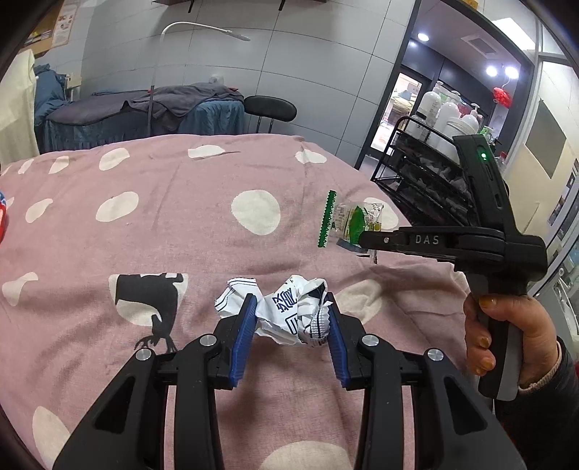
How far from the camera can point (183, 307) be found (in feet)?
0.461

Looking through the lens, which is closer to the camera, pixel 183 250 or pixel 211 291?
pixel 211 291

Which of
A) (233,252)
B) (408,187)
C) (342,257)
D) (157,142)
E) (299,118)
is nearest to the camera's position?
(233,252)

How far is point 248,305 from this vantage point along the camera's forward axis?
10.8 centimetres

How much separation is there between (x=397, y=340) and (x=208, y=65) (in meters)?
1.670

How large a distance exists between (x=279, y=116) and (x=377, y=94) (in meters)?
0.595

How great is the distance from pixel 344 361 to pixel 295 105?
1398 millimetres

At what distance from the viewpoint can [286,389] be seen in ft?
0.382

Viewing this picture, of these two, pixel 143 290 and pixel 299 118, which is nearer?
pixel 143 290

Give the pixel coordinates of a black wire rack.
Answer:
(423, 174)

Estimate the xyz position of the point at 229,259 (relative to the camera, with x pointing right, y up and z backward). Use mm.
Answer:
(-60, -17, -215)

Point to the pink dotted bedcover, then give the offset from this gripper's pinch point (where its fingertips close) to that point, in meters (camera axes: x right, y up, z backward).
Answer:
[174,231], offset (-0.126, 0.046, -0.086)

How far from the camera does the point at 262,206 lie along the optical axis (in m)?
0.291

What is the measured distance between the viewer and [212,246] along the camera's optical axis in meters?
0.219

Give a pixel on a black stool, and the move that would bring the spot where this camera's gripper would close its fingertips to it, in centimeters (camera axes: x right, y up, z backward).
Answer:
(270, 109), offset (-11.8, 79.8, -97.4)

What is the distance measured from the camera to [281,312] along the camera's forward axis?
4.56 inches

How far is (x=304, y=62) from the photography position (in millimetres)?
978

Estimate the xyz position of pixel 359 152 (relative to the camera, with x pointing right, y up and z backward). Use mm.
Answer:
(425, 558, -1259)

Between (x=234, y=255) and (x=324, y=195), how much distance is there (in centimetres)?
17.8

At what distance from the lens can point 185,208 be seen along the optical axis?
24.8 cm
